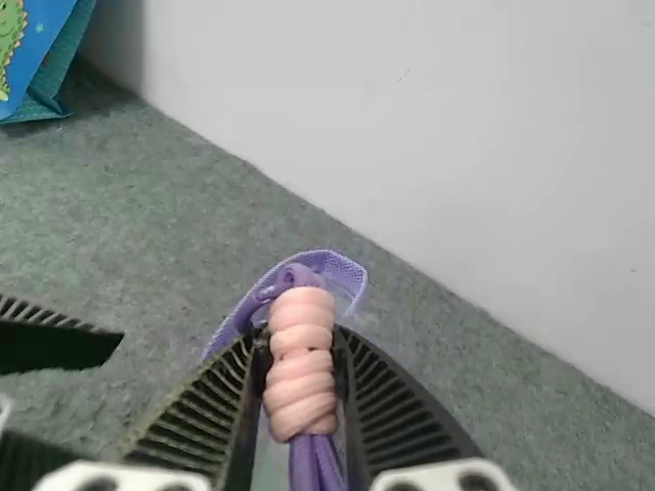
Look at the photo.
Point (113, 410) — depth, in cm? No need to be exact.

33 cm

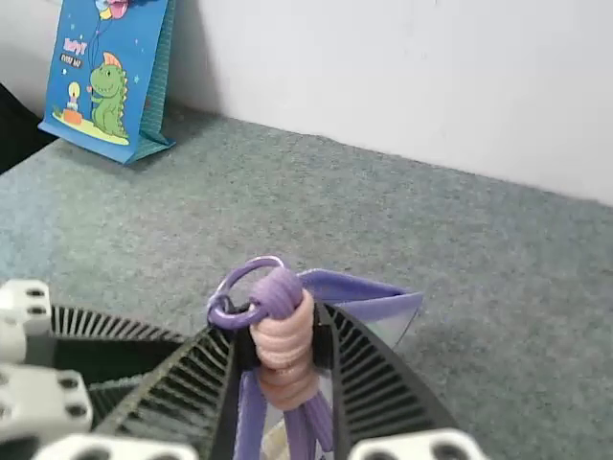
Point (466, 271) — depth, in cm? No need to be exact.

38 cm

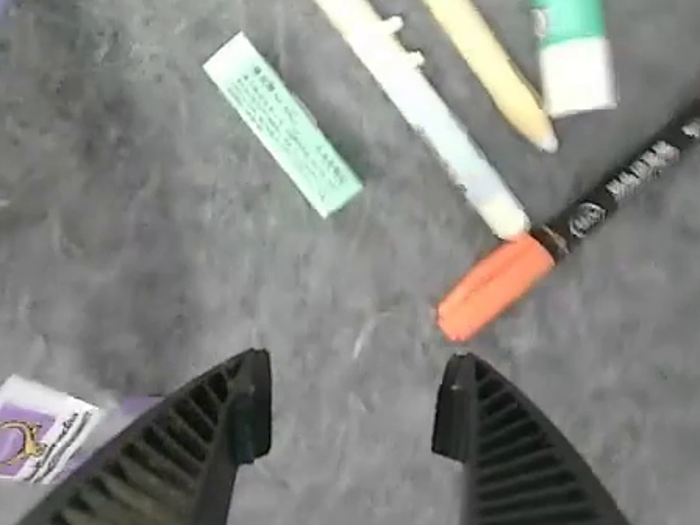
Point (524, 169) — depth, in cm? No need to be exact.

23 cm

